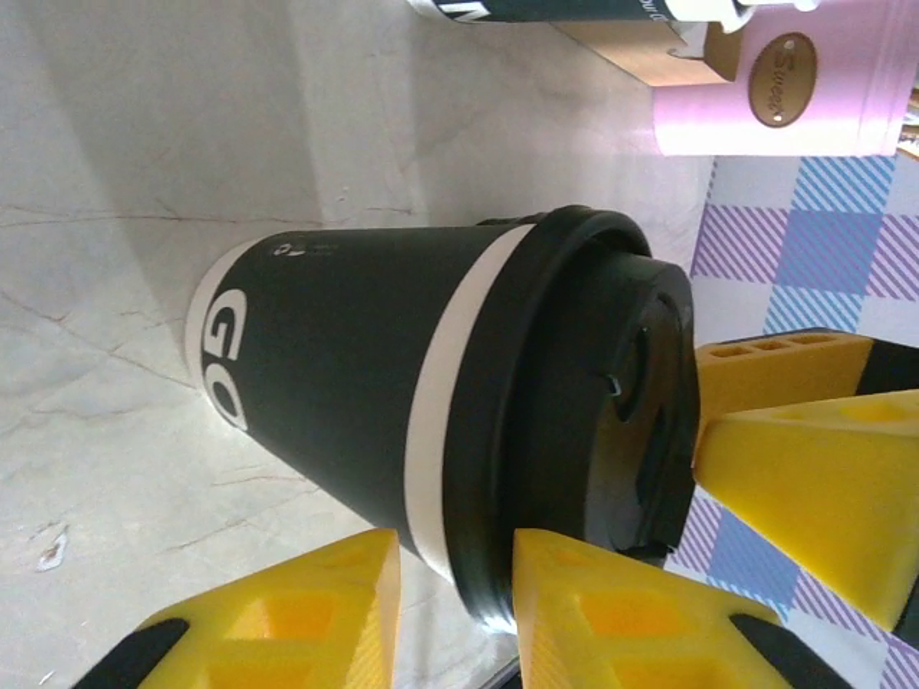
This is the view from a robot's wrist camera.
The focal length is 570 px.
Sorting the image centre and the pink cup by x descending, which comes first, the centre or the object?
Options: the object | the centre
the object
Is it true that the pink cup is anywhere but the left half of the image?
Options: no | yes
yes
